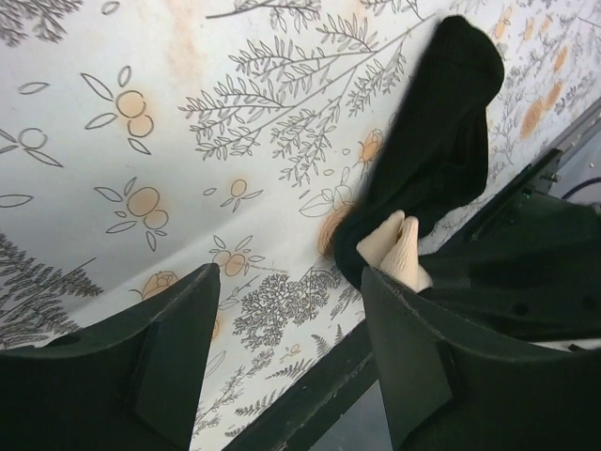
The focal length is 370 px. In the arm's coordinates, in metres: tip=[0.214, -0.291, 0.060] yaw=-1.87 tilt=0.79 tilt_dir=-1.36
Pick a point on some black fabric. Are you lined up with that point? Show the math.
Black fabric: pixel (430, 171)
Where the gripper would land if lowered vertically: (232, 232)
Offset right in the image ≈ 0.148 m
Offset up in the image ≈ 0.000 m
Image right, in the arm's axes = (cos(yaw), sin(yaw)) = (cos(-1.87), sin(-1.87)) = (-0.295, -0.956)
Image up, in the arm's axes = (-sin(yaw), cos(yaw)) = (0.956, -0.295)
Move = offset right · image right + offset up · image up = 0.148 · (-0.295, -0.956) + 0.000 · (0.956, -0.295) = (-0.044, -0.141) m
New position = tip + move = (0.214, -0.291) + (-0.044, -0.141) = (0.170, -0.432) m
Distance to move = √((-0.044)² + (-0.141)²) = 0.148 m
Lined up (within 0.02 m)? 0.148 ≥ 0.02, so no
